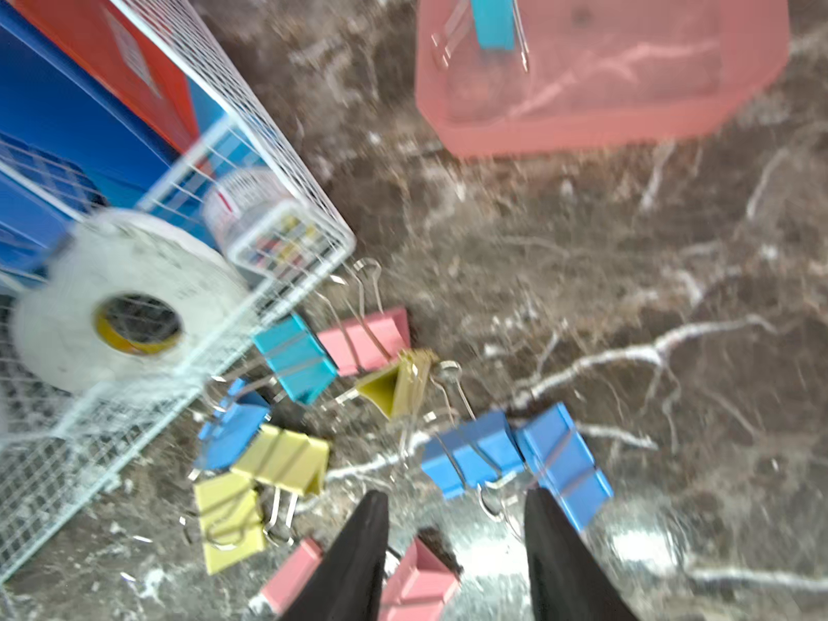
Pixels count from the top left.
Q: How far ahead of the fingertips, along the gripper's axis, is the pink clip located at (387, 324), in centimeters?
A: 12.2 cm
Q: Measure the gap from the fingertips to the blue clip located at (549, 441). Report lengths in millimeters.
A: 114 mm
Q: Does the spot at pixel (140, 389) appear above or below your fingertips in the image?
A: above
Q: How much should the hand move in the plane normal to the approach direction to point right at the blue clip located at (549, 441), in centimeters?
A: right: 5.4 cm; down: 5.9 cm
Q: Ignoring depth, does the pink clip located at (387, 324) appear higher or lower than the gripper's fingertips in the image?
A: higher
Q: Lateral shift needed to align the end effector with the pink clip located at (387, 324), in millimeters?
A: left: 40 mm
